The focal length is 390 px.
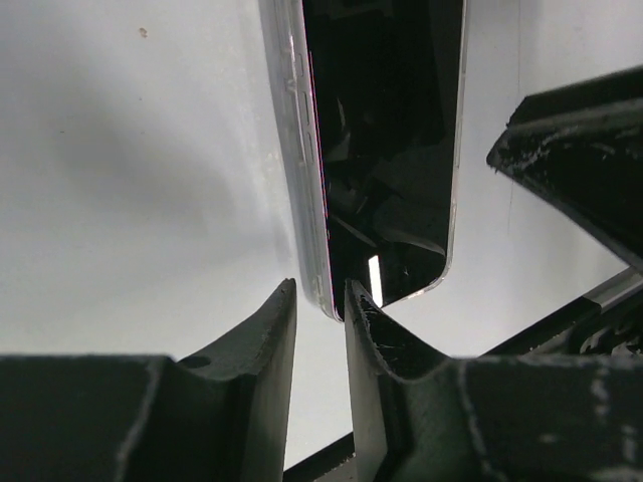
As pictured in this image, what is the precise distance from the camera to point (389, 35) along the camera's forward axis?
139 mm

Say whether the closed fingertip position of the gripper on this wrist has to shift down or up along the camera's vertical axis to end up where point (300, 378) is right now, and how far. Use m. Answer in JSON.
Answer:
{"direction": "down", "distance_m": 0.055}

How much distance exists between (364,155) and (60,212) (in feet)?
0.356

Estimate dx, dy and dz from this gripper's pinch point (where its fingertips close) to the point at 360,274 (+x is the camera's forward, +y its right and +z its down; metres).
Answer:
(0.028, 0.019, -0.003)

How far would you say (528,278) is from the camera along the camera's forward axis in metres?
0.262

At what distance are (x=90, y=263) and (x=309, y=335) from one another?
0.104 meters

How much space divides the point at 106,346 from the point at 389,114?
143 millimetres

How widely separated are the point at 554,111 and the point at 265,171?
4.24 inches

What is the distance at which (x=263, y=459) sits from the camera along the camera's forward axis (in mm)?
73

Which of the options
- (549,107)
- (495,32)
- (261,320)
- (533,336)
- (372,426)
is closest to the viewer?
(372,426)

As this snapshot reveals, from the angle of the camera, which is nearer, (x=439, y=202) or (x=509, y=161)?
(x=509, y=161)

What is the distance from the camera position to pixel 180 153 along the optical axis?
5.35 inches

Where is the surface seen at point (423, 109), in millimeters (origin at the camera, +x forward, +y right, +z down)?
(158, 41, -53)

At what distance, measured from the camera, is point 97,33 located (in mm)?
112

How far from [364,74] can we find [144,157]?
82 mm

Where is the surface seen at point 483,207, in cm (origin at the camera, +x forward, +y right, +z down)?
(21.5, 8.9, -1.9)

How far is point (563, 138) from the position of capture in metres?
0.107

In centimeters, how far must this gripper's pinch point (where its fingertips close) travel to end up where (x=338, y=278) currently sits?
2.4

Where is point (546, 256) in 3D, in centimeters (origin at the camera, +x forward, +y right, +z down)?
(26.1, 15.0, 1.0)

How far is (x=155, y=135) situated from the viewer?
0.130 metres

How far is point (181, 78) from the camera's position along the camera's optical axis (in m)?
0.127

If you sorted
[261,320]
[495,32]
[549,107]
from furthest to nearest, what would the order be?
1. [495,32]
2. [549,107]
3. [261,320]

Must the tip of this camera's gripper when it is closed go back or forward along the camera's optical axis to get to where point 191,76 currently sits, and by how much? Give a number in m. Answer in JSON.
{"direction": "back", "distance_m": 0.022}

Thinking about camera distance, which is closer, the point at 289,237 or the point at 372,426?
the point at 372,426

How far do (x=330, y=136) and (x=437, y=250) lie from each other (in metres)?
0.084

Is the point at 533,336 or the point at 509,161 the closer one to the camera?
the point at 509,161

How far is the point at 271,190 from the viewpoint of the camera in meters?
0.156
